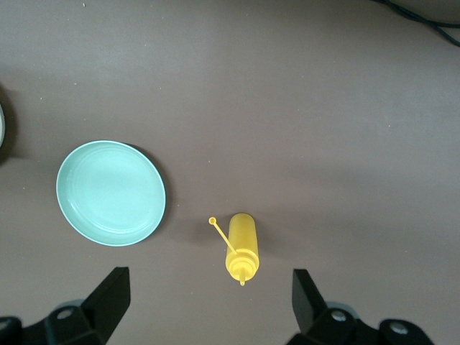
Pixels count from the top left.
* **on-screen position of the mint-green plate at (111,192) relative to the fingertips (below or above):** above
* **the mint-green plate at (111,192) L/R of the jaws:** left
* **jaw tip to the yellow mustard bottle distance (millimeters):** 244
